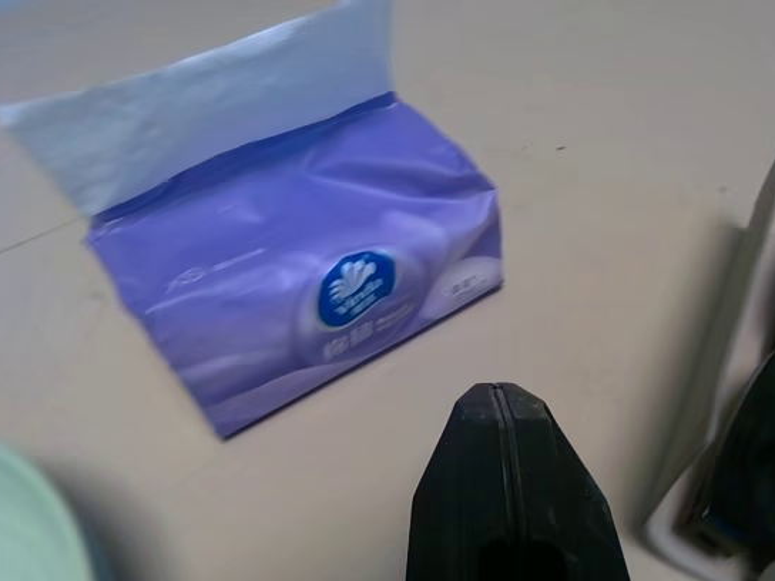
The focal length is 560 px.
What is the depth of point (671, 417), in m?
0.169
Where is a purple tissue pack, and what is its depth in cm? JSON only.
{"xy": [314, 284], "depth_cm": 16.1}
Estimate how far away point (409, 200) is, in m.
0.177
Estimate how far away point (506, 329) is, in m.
0.201
